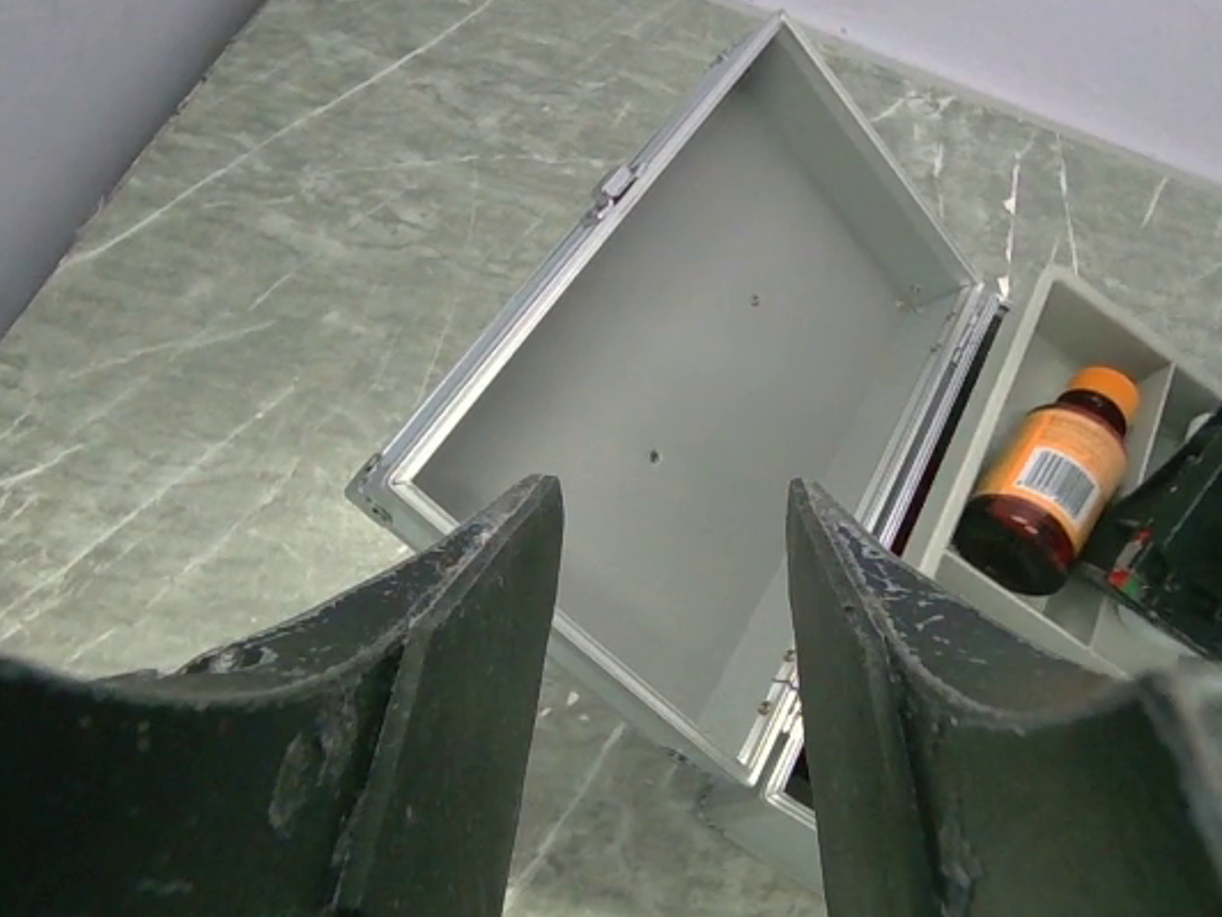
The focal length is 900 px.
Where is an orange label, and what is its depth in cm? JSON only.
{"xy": [1062, 463], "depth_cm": 33.6}
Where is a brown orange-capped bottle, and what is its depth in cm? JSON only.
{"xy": [1037, 504], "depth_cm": 32.5}
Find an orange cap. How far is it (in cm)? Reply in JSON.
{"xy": [1108, 382], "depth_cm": 37.2}
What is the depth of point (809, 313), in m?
0.401
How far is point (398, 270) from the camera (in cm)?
49.2
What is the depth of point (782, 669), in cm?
32.4
